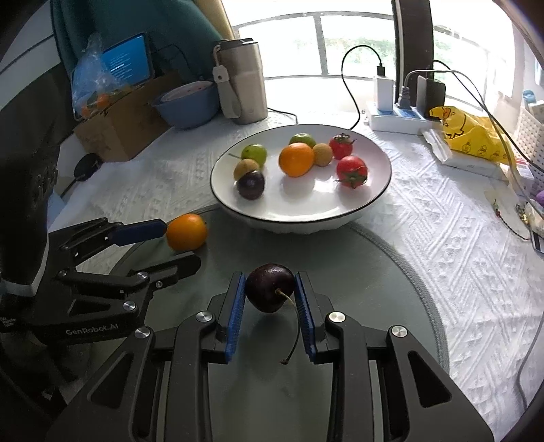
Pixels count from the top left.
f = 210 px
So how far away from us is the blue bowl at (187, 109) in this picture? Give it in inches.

13.6 inches.

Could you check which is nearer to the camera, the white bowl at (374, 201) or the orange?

That's the white bowl.

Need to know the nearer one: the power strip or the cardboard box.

Closer: the power strip

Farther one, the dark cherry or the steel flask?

My answer is the steel flask.

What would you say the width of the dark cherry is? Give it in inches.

Close to 1.1 inches.

